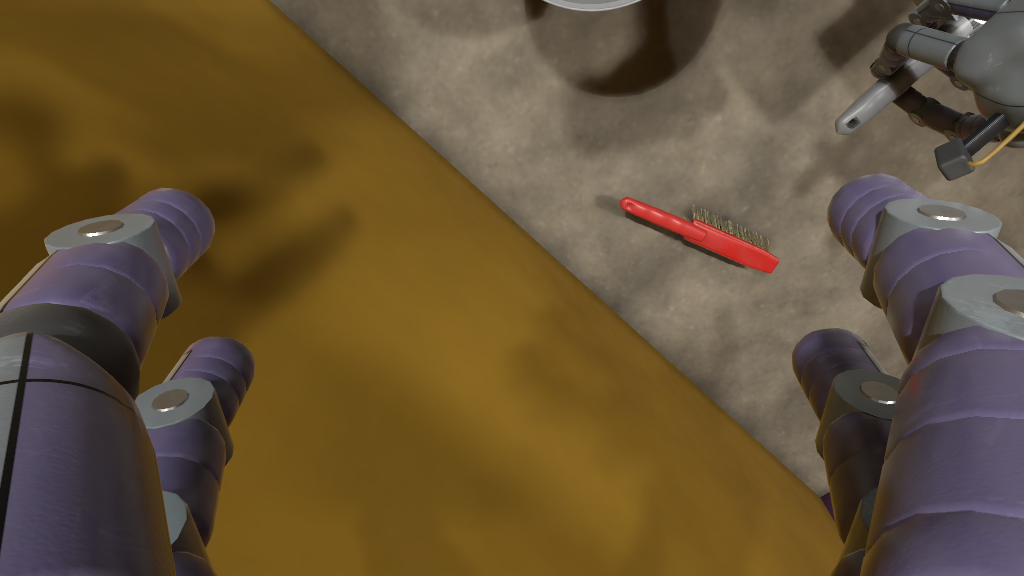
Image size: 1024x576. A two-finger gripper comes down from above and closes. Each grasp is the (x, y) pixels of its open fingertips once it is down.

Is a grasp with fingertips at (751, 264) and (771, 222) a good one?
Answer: No

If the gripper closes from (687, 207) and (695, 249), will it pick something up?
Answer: Yes

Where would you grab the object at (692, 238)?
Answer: [[687, 243], [706, 213]]

